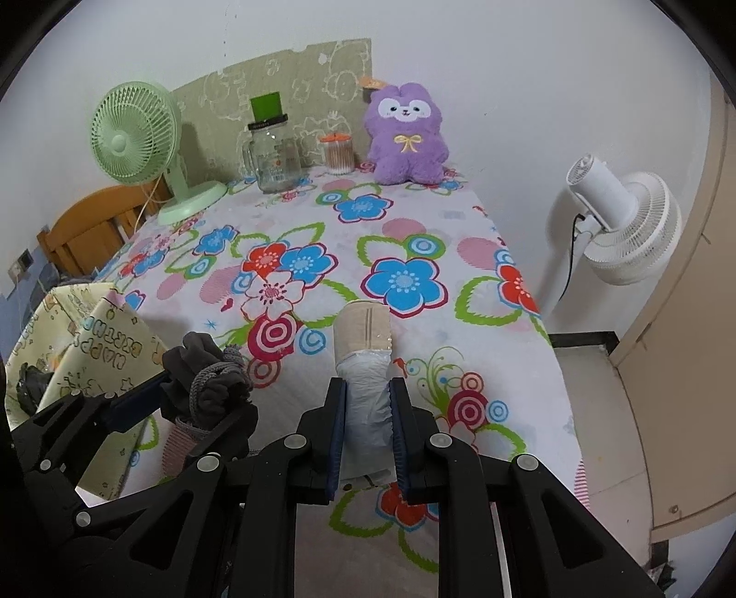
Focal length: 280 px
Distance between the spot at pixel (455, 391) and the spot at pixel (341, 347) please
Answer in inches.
3.8 inches
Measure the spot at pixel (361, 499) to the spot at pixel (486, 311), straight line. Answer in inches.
7.0 inches
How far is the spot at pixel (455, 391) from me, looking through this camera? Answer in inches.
7.3 inches
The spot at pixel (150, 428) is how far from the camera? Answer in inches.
6.8 inches
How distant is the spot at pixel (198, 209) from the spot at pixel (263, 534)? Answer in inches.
22.8 inches
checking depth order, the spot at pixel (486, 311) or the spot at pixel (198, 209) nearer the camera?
The spot at pixel (486, 311)
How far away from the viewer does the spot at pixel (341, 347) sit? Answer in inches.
5.3 inches
